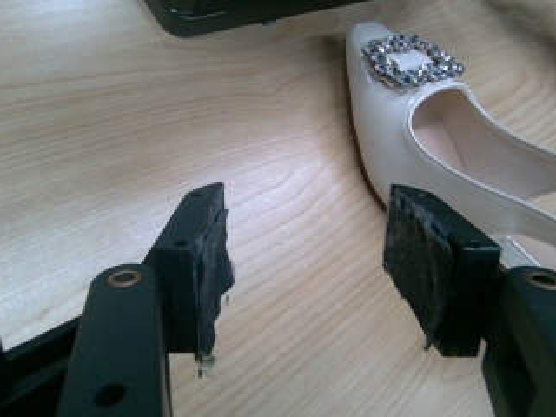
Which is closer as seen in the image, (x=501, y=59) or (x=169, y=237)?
(x=169, y=237)

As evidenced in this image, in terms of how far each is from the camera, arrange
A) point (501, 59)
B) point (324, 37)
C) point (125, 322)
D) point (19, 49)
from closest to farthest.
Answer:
point (125, 322) < point (19, 49) < point (324, 37) < point (501, 59)

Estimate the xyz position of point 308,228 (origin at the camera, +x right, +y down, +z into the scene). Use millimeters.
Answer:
(15, 10, 193)

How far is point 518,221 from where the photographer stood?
16.1 cm

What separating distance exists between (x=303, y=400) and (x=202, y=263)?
107mm

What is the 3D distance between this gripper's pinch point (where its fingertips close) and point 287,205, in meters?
0.08

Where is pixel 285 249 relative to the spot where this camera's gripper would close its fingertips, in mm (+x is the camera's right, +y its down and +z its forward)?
(-4, 18, 71)

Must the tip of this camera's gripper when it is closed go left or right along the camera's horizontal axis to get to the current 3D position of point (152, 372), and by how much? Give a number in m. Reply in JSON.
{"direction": "left", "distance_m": 0.025}

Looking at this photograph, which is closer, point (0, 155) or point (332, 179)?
point (0, 155)

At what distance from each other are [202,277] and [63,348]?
2.9cm

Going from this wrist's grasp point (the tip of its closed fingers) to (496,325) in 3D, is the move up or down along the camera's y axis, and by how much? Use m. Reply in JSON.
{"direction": "down", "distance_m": 0.021}

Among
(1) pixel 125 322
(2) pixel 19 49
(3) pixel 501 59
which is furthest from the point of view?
(3) pixel 501 59

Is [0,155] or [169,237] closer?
[169,237]

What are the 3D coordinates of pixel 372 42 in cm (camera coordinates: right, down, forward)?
(5.4, -9.4, 21.5)

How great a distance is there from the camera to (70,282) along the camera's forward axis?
0.462ft

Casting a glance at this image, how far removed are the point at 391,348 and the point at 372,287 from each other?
30mm

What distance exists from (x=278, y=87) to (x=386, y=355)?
15.6 centimetres

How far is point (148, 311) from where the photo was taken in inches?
2.47

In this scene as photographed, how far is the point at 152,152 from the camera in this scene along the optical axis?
17.4 centimetres

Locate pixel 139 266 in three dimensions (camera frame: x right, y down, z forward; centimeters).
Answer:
(-2.8, 1.2, 7.5)

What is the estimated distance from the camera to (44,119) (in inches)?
6.32

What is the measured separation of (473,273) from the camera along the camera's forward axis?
7.5cm

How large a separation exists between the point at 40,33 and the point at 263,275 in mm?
155

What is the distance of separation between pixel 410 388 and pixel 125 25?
0.23m

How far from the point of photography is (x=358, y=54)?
0.719 feet

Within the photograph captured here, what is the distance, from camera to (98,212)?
0.15m

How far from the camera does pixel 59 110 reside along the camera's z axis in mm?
165
